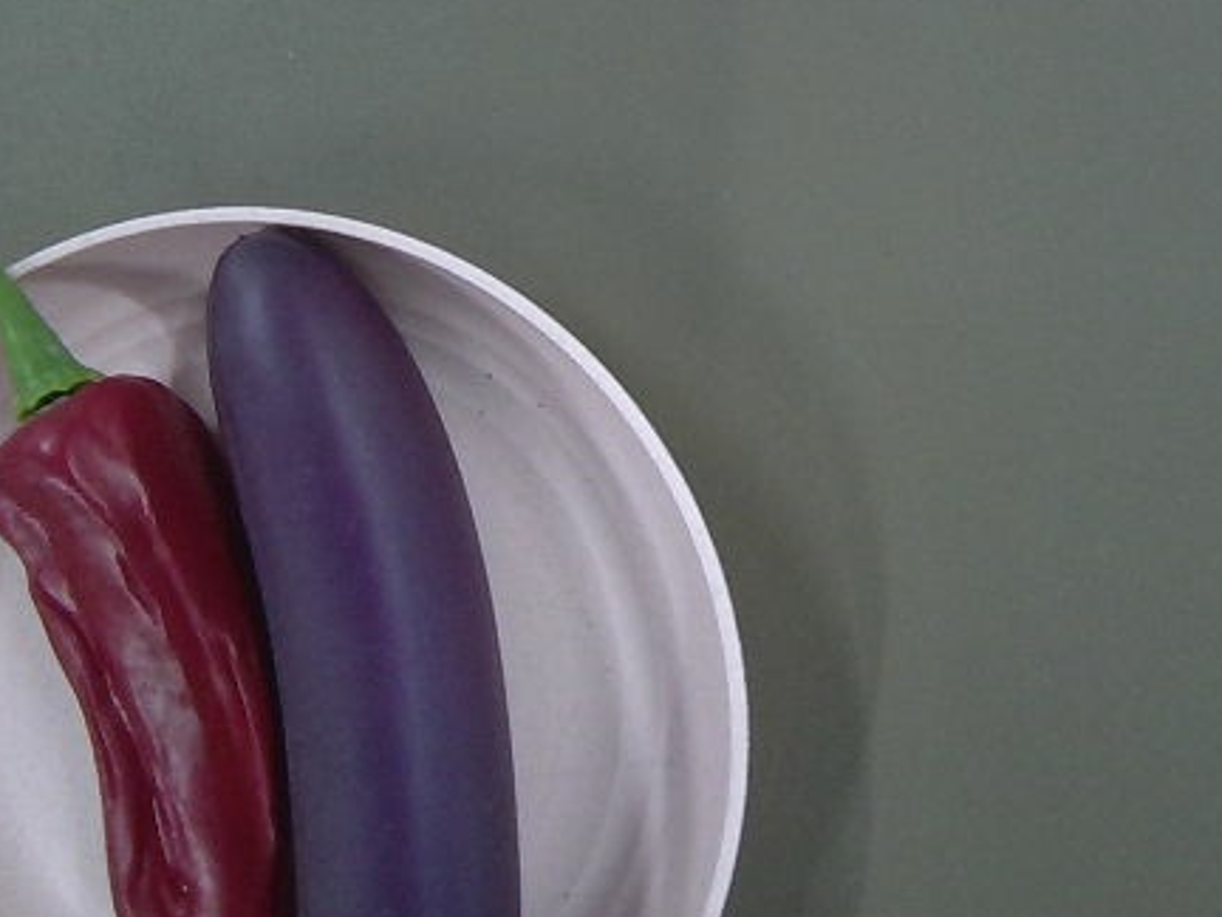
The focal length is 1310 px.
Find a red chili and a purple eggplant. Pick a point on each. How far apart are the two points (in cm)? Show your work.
Red chili: pixel (108, 493), depth ≈ 23.6 cm
Purple eggplant: pixel (355, 508), depth ≈ 23.3 cm
Gap in the image plane ≈ 4.5 cm
Depth gap = 23.6 - 23.3 = 0.3 cm
Distance = √(gap in the image plane² + depth gap²) = √(4.5² + 0.3²) = 4.5 cm
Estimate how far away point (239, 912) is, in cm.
23.6
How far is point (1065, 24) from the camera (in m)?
0.269
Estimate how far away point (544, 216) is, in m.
0.277
